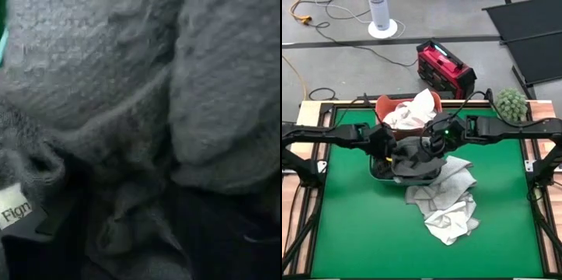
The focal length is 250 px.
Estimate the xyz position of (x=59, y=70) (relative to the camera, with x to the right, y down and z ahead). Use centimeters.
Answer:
(-2.3, -2.0, 6.9)

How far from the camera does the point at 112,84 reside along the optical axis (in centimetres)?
7.0

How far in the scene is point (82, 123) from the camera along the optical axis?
73 mm

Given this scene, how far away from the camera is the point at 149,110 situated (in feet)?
0.24

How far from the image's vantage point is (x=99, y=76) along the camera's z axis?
0.07m

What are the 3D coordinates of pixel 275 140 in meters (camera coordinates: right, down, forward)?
(0.033, 0.000, 0.067)

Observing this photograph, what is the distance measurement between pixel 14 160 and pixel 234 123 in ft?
0.21

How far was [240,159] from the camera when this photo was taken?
0.236 ft

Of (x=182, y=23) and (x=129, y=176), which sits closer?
(x=182, y=23)

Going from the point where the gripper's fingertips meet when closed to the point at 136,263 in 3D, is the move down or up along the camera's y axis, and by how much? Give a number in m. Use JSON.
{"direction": "down", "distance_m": 0.026}

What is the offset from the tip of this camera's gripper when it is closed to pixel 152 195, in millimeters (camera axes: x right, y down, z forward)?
(10, -1, -22)

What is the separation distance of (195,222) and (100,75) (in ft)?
0.17

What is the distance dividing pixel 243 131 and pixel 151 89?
0.084 ft

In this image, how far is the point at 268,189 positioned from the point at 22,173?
0.07 meters

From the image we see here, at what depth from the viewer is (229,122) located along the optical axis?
2.57 inches

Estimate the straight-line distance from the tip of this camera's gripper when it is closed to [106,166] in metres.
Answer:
0.03

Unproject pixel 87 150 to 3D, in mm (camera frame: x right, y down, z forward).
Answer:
(-16, 3, 73)

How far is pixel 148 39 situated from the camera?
0.223ft

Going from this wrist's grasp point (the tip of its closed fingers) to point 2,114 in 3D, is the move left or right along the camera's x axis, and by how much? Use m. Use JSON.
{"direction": "left", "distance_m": 0.037}

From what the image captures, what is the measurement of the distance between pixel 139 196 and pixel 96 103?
0.04 meters

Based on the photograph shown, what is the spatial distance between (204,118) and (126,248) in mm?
54

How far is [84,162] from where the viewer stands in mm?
77

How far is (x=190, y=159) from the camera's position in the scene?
73 mm
